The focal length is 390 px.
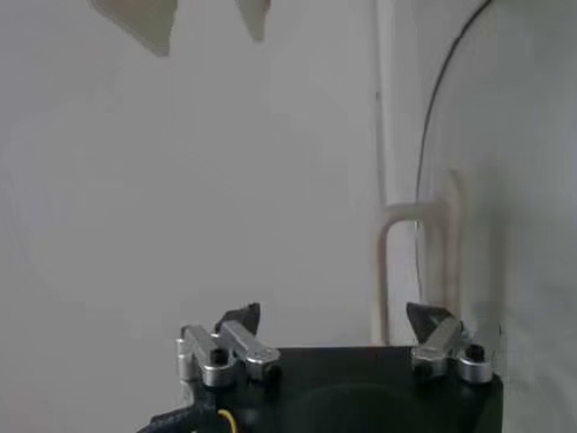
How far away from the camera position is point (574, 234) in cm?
14.6

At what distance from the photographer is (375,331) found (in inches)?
21.75

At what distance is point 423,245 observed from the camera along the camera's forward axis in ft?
1.14

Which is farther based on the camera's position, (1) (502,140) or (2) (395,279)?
(2) (395,279)

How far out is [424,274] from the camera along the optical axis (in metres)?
0.35

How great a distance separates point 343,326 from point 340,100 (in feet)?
1.04

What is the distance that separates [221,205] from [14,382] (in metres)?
0.42

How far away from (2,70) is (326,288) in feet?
1.72

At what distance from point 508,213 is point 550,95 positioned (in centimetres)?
6.3

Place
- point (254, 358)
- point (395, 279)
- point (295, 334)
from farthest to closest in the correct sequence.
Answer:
point (295, 334) → point (395, 279) → point (254, 358)

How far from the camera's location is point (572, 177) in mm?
145

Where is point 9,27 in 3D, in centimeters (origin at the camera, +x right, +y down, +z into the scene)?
(-36.3, -24.6, 52.9)

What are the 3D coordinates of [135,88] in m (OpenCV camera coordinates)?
(-0.203, -0.170, 0.529)

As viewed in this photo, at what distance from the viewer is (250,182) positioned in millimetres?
537

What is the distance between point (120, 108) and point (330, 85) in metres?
0.28

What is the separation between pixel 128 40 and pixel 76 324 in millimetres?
406

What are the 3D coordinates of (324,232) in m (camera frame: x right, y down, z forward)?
(0.052, 0.022, 0.540)

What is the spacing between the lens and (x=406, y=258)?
419 mm

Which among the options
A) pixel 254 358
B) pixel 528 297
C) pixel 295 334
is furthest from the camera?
pixel 295 334

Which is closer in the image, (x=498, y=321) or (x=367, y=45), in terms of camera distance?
(x=498, y=321)

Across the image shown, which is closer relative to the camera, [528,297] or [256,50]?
[528,297]

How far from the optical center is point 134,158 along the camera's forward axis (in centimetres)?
54.2

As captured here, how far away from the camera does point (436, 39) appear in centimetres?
28.1
